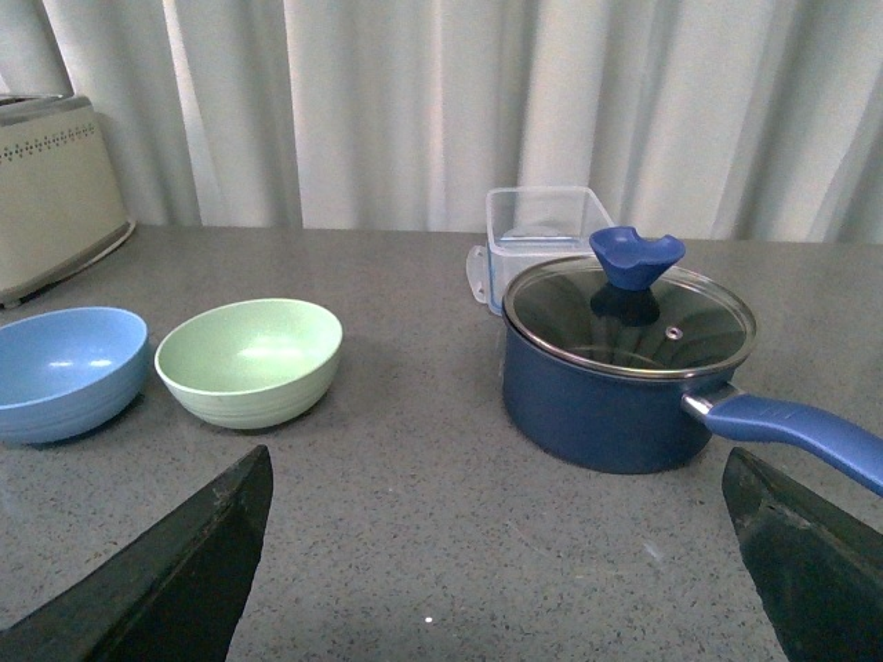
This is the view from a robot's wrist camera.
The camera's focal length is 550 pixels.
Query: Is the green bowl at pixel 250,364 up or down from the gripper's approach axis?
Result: Move down.
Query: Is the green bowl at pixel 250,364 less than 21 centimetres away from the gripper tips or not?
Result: No.
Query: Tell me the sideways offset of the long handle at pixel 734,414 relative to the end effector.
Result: Something like 15.2 centimetres to the right.
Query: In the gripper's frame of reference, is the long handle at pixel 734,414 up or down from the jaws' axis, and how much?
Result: The gripper should go 11.7 centimetres down.
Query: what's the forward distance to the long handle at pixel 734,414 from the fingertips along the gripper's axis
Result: The long handle at pixel 734,414 is 16.3 centimetres ahead.
